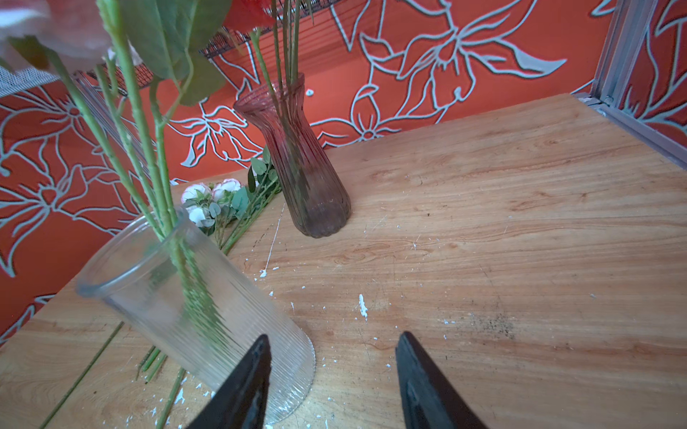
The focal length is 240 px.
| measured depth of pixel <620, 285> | 22.2 centimetres |
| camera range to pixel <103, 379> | 33.6 centimetres |
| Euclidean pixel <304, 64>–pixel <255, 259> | 41.9 centimetres |
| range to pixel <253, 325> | 19.2 centimetres |
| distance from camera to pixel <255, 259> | 41.6 centimetres |
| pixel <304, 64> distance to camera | 55.1 centimetres |
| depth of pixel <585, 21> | 42.2 centimetres |
